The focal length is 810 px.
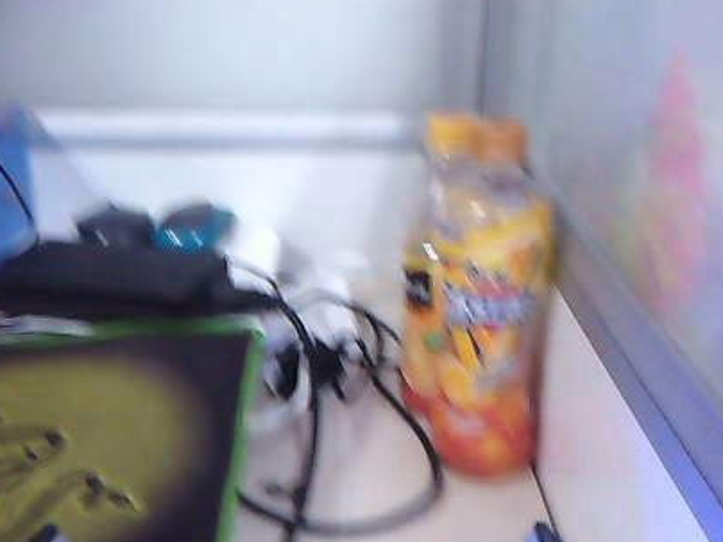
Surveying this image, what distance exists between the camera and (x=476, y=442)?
514mm

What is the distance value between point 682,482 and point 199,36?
22.38 inches

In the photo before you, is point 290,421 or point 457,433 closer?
point 457,433

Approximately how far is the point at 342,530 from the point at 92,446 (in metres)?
0.15

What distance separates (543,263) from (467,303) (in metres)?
0.05

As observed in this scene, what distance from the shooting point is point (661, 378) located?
1.108 ft

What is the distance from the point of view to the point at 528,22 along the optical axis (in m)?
0.61

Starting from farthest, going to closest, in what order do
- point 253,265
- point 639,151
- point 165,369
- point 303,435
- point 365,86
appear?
point 365,86 → point 253,265 → point 303,435 → point 165,369 → point 639,151

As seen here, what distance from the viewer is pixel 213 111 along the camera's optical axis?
74.7cm

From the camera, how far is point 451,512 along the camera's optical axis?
498 millimetres

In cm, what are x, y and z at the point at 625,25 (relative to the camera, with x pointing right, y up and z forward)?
(13.4, 12.4, 40.4)

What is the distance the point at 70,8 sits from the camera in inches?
27.84

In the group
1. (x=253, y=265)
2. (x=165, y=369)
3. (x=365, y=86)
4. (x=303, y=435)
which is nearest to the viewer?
(x=165, y=369)

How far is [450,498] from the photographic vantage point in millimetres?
510

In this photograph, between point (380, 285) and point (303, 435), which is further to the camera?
point (380, 285)

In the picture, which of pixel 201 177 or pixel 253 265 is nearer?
pixel 253 265

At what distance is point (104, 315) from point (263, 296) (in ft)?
0.35

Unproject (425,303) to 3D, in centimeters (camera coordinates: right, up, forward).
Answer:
(4.2, -2.1, 54.5)

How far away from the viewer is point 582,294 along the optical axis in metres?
0.44

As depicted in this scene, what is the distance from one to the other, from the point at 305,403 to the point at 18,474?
0.21 meters

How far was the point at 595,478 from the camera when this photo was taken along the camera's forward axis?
412 mm

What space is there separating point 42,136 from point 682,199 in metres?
0.59

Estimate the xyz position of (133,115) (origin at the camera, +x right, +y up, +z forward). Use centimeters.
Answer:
(-20.9, 14.3, 74.2)
